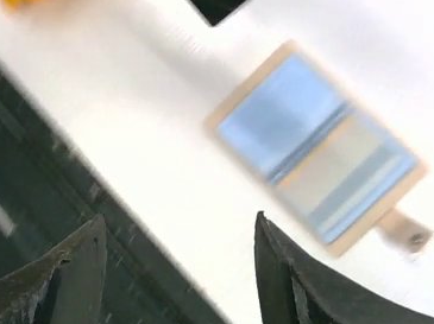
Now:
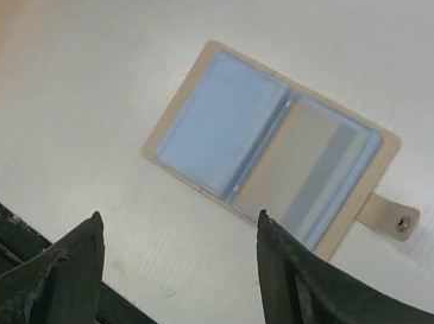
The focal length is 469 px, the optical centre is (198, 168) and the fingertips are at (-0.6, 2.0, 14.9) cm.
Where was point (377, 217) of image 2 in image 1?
[396, 227]
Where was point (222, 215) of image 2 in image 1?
[263, 195]
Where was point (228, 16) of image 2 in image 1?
[311, 22]
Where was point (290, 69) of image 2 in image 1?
[353, 82]
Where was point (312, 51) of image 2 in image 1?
[375, 73]
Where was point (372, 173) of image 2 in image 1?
[398, 191]
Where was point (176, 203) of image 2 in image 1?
[224, 175]
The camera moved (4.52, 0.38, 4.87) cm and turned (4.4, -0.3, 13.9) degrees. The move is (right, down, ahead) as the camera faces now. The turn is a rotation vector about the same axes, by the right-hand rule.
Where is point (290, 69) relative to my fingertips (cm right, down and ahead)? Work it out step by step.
Match in image 1: (353, 82)
Lens distortion: small
With the camera's turn undone = (353, 82) rotated by (-4.4, 0.3, -13.9) degrees = (333, 84)
Parallax in x = 333 - 290 = 43 px
Pixels from centre = 333 - 198 = 135 px
Depth = (focal length * move right - pixels from centre * move ahead) / parallax = (469 * 4.52 - 135 * 4.87) / 43 = (2119.88 - 657.45) / 43 = 1462.43 / 43 = 34.0 cm
Right of the camera = (x - centre x) * depth / focal length = (290 - 198) * 34.0 / 469 = 6.7 cm
Down from the camera = (y - centre y) * depth / focal length = (69 - 168) * 34.0 / 469 = -7.2 cm
Offset = (right, down, depth) - fingertips = (6.7, -7.2, 34.0) - (-0.6, 2.0, 14.9) = (7.3, -9.2, 19.1) cm
Would closing now pinch that exact spot? no
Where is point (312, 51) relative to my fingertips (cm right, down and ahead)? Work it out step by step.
Match in image 1: (375, 73)
Lens distortion: small
With the camera's turn undone = (375, 73) rotated by (-4.4, 0.3, -13.9) degrees = (352, 70)
Parallax in x = 352 - 312 = 40 px
Pixels from centre = 352 - 198 = 154 px
Depth = (focal length * move right - pixels from centre * move ahead) / parallax = (469 * 4.52 - 154 * 4.87) / 40 = (2119.88 - 749.98) / 40 = 1369.9 / 40 = 34.2 cm
Right of the camera = (x - centre x) * depth / focal length = (312 - 198) * 34.2 / 469 = 8.3 cm
Down from the camera = (y - centre y) * depth / focal length = (51 - 168) * 34.2 / 469 = -8.5 cm
Offset = (right, down, depth) - fingertips = (8.3, -8.5, 34.2) - (-0.6, 2.0, 14.9) = (8.9, -10.5, 19.3) cm
Would closing now pinch that exact spot? no
